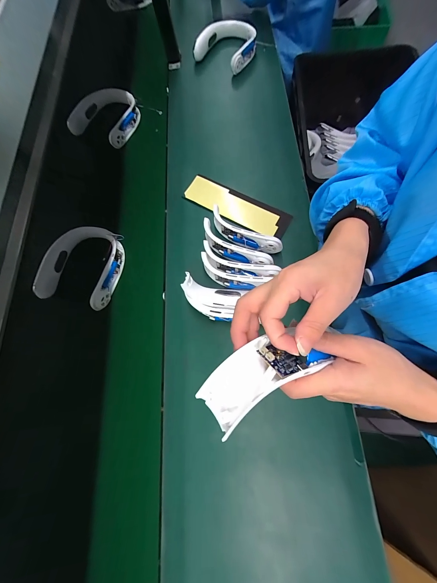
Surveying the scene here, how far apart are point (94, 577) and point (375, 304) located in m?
0.802

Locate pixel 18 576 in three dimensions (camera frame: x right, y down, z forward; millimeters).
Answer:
(-405, 573, 525)

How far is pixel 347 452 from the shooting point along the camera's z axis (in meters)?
0.467

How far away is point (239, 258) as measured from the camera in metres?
0.549

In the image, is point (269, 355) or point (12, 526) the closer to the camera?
point (269, 355)

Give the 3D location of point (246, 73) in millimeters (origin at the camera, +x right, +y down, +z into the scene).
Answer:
(104, -820, 791)

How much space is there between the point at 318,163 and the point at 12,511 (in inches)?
59.97

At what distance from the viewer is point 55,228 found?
101.3 cm

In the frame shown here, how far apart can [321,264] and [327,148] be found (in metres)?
1.142

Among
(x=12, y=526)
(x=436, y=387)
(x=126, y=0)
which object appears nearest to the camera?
(x=436, y=387)

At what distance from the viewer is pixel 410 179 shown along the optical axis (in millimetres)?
213

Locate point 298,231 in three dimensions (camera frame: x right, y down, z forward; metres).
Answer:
(0.209, -0.162, 0.581)

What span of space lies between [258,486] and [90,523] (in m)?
0.462

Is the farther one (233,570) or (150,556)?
(150,556)

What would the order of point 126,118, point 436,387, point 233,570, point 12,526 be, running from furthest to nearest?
1. point 126,118
2. point 12,526
3. point 233,570
4. point 436,387

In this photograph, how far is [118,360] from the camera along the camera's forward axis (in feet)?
2.909

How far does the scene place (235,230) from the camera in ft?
1.779

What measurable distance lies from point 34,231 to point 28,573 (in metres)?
1.023

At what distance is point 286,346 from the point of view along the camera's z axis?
189mm

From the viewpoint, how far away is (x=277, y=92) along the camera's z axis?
938 millimetres

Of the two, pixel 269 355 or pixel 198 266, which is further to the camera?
pixel 198 266

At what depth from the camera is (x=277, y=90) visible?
0.932 m

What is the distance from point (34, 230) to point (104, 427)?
0.827m
